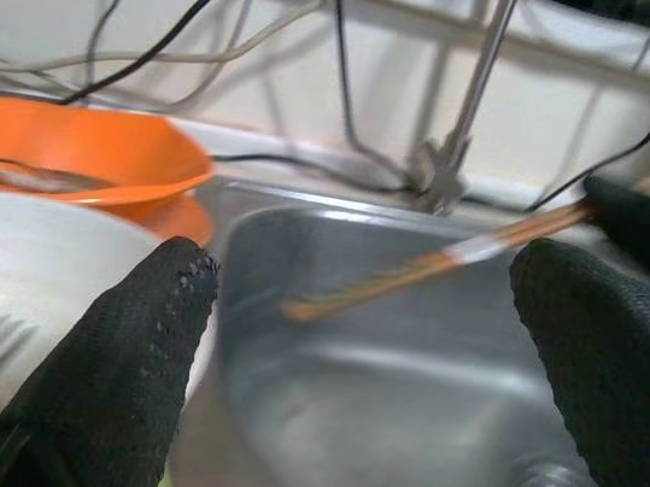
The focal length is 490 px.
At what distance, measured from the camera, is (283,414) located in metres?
0.479

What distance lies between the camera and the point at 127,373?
6.6cm

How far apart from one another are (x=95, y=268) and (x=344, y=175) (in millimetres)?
408

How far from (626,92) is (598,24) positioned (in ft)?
0.357

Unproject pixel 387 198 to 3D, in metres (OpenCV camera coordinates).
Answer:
(0.072, -0.053, 0.564)

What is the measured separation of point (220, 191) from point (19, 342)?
0.303 metres

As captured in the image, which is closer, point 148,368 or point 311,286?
point 148,368

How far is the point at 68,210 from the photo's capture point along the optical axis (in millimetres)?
201

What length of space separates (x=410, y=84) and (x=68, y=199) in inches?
16.61

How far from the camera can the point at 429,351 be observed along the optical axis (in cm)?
58.0

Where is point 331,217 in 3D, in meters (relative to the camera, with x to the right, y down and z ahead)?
(0.006, -0.026, 0.492)

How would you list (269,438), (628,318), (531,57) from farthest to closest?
(531,57)
(269,438)
(628,318)

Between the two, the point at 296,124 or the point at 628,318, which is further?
the point at 296,124

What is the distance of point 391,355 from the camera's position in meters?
0.567

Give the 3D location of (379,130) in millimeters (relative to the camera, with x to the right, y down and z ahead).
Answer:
(64, -134, 575)

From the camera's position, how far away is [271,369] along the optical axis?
50.6 centimetres

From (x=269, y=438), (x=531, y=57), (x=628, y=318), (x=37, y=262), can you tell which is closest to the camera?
(x=628, y=318)

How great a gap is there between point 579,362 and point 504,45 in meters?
0.540

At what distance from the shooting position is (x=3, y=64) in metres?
0.465

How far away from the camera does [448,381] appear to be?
1.890ft

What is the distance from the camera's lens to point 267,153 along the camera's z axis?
55.7cm

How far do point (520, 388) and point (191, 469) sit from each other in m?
0.502

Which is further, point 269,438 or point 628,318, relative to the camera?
point 269,438
